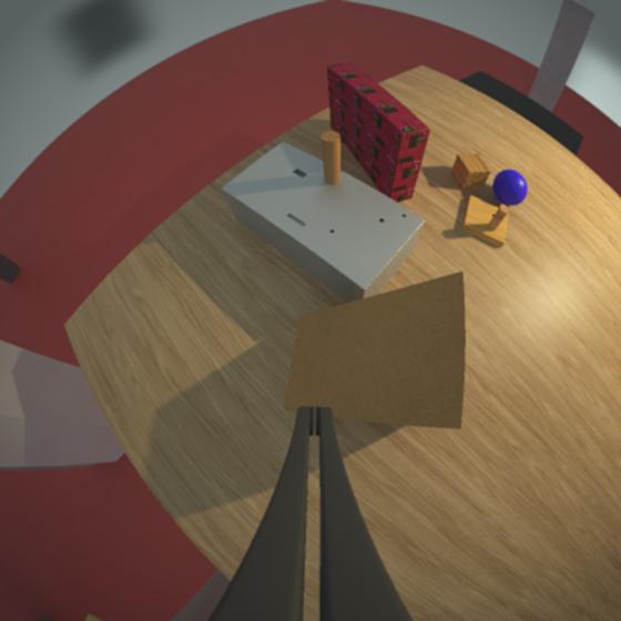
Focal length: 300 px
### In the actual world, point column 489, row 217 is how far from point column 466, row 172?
0.074 metres

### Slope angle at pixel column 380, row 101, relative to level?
1 degree

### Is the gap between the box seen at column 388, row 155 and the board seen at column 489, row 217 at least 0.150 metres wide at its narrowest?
nope

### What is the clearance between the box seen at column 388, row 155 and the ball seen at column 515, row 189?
0.130 metres

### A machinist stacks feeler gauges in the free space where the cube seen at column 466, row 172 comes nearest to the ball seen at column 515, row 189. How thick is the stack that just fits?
0.010 metres

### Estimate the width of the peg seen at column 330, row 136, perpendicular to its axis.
0.019 metres

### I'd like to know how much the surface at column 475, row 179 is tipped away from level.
90 degrees

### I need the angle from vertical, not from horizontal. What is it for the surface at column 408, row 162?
0 degrees

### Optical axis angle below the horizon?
69 degrees

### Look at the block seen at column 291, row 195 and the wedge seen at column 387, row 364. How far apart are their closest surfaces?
0.012 metres

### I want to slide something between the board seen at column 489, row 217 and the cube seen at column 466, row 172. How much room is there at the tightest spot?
0.019 metres

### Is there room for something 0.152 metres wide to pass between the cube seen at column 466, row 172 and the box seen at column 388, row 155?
nope

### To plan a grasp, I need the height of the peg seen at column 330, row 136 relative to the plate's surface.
0.065 metres

